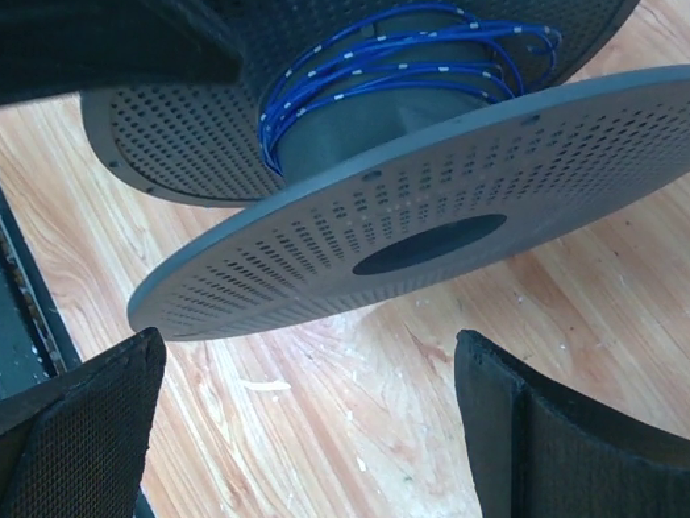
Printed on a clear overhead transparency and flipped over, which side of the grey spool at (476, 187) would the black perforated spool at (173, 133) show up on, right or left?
right
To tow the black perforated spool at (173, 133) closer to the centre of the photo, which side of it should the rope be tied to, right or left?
right
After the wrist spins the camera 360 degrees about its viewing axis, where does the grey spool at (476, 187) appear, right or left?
right
